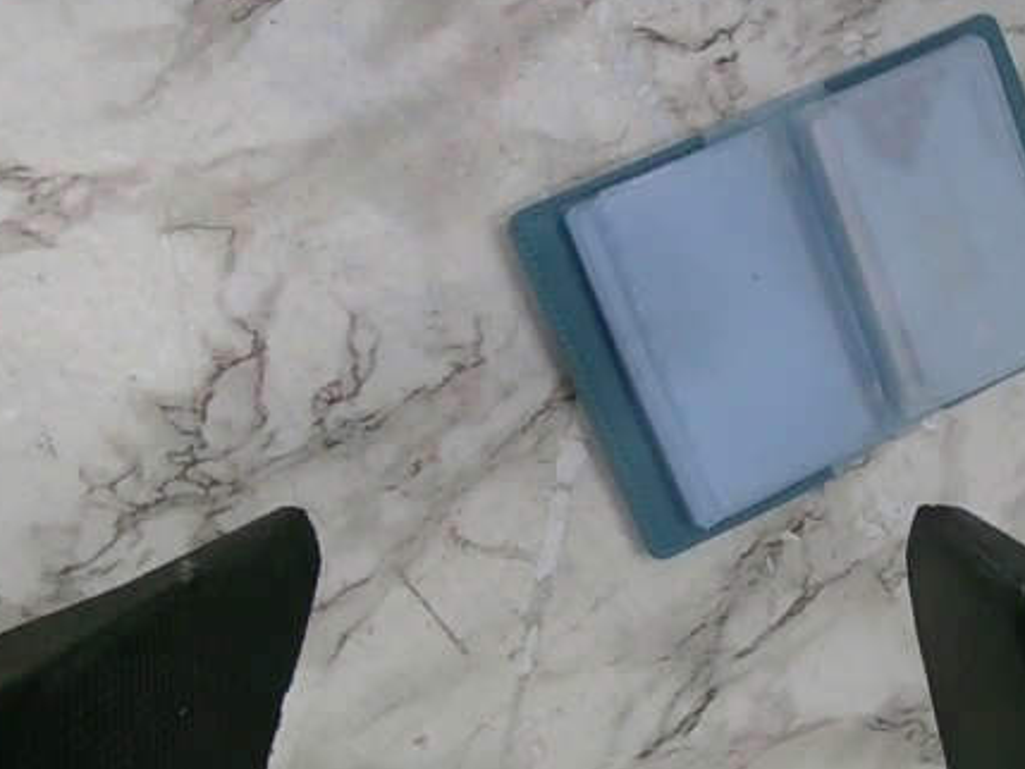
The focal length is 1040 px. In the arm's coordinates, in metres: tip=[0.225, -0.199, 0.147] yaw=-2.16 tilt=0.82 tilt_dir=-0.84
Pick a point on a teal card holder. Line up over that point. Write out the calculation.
Teal card holder: at (820, 280)
Going straight down, the gripper lands at: (494, 425)
Error right in the picture ≈ 0.088 m
Error up in the picture ≈ 0.039 m
Picture right, in the arm's axes = (cos(yaw), sin(yaw)) = (cos(-2.16), sin(-2.16)) = (-0.556, -0.831)
Picture up, in the arm's axes = (-sin(yaw), cos(yaw)) = (0.831, -0.556)
Move = error right · picture right + error up · picture up = 0.088 · (-0.556, -0.831) + 0.039 · (0.831, -0.556) = (-0.017, -0.095) m
New position = tip + move = (0.225, -0.199) + (-0.017, -0.095) = (0.208, -0.294) m
Length of the move = √((-0.017)² + (-0.095)²) = 0.097 m
Lined up already (within 0.02 m)? 0.097 ≥ 0.02, so no
